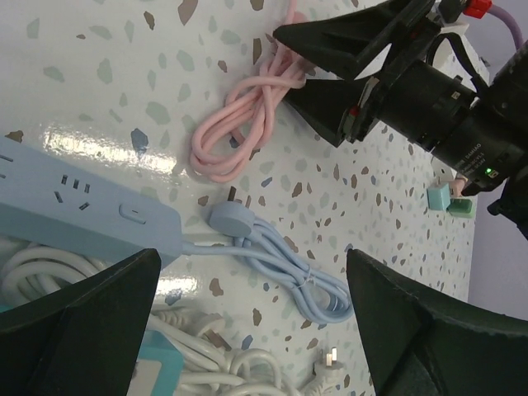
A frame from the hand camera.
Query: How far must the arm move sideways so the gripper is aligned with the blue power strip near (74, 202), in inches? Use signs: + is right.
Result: -4
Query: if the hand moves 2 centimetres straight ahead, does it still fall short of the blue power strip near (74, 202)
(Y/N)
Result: Y
